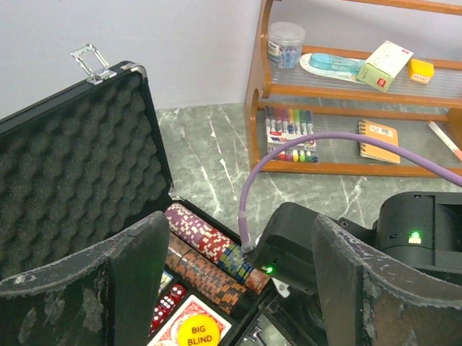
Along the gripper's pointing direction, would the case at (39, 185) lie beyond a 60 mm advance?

yes

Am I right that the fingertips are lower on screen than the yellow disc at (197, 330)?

no

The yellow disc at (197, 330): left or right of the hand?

left

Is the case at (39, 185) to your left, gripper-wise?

yes

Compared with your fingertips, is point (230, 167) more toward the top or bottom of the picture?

top

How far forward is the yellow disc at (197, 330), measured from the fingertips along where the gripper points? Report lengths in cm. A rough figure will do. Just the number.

3

